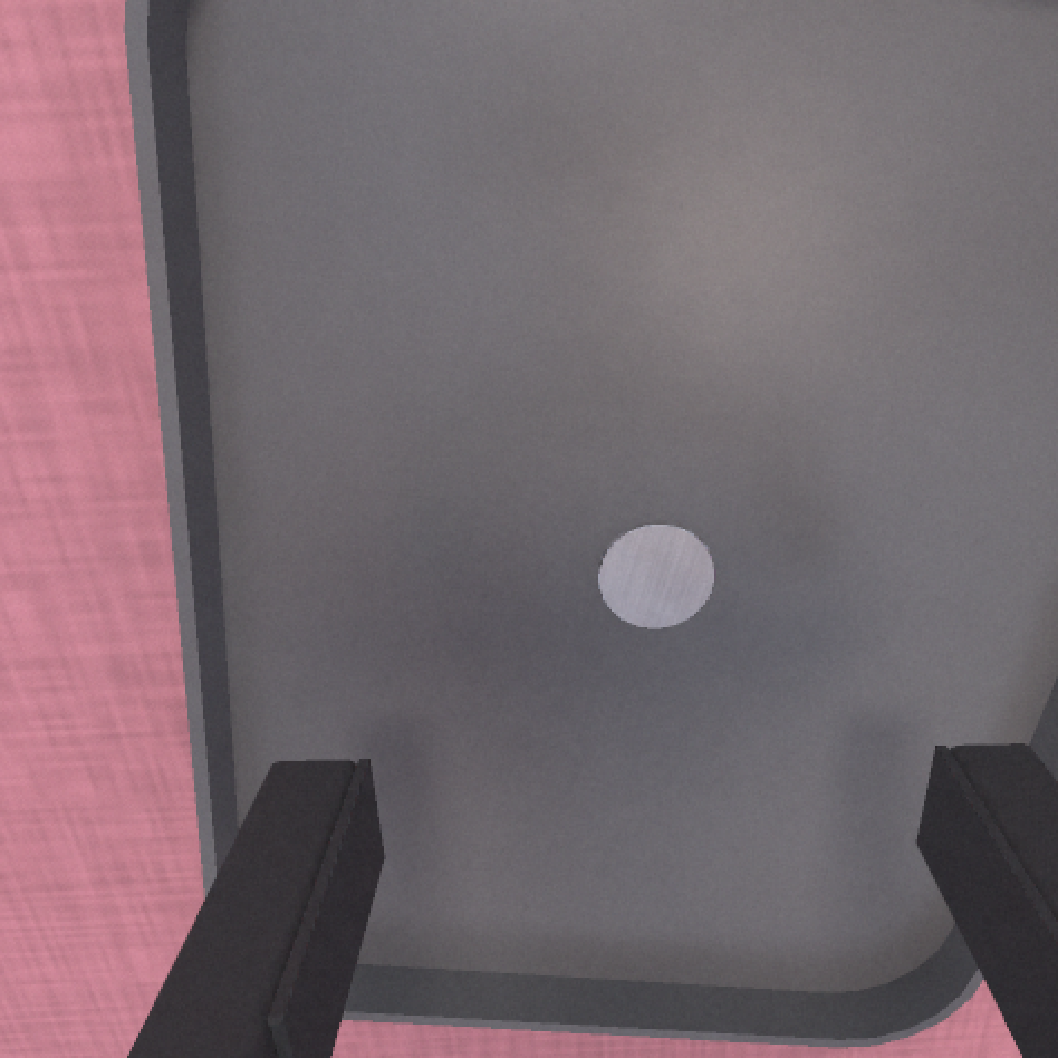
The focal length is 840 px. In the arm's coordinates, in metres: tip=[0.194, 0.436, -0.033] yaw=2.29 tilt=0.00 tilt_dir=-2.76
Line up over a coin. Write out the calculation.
Coin: at (657, 574)
Going straight down, the gripper lands at: (632, 637)
Error right in the picture ≈ 0.005 m
Error up in the picture ≈ 0.014 m
Picture right, in the arm's axes = (cos(yaw), sin(yaw)) = (cos(2.29), sin(2.29)) = (-0.659, 0.752)
Picture up, in the arm's axes = (-sin(yaw), cos(yaw)) = (-0.752, -0.659)
Move = error right × picture right + error up × picture up = 0.005 × (-0.659, 0.752) + 0.014 × (-0.752, -0.659) = (-0.014, -0.005) m
Target = tip + move = (0.194, 0.436) + (-0.014, -0.005) = (0.180, 0.431) m
Length of the move = √((-0.014)² + (-0.005)²) = 0.015 m
Lined up already (within 0.02 m)? 0.015 < 0.02, so yes
